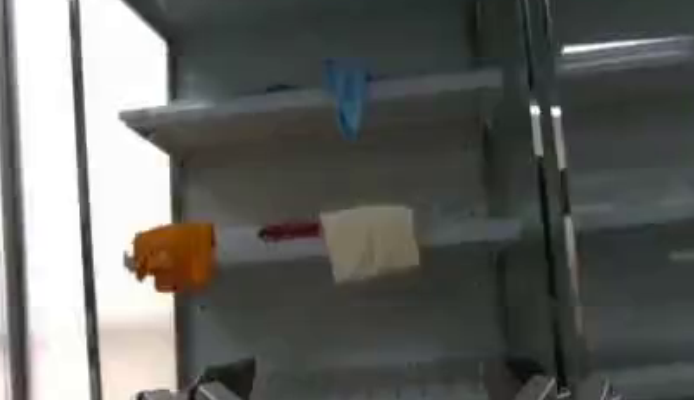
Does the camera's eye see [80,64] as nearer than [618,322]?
Yes

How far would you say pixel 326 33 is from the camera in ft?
5.651

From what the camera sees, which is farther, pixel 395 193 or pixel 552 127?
pixel 395 193

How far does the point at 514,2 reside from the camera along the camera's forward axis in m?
1.183

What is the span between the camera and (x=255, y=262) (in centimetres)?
128.2

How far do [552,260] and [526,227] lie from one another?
131mm

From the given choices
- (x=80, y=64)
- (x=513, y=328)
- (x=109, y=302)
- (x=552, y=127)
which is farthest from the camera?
(x=109, y=302)

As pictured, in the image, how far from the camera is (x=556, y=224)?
3.558ft

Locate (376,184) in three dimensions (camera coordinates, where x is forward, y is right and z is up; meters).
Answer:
(1.630, 0.084, 0.041)

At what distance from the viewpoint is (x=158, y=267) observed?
4.106 ft

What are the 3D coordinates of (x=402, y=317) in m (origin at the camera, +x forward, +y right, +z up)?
(1.545, 0.152, -0.321)

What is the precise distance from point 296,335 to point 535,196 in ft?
2.536

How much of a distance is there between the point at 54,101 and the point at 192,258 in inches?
44.04

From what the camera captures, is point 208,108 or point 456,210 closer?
point 208,108

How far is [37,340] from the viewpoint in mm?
1907

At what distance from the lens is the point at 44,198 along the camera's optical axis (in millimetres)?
1971

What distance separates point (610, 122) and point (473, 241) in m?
0.635

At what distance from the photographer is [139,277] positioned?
127.1 cm

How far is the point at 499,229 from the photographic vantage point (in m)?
1.227

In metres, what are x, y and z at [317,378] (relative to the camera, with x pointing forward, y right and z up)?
(1.450, -0.075, -0.459)

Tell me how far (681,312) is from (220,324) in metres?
1.238

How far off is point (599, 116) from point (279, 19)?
943mm

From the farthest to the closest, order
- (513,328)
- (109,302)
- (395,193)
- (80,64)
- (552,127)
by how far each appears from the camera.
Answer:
(109,302)
(395,193)
(513,328)
(80,64)
(552,127)
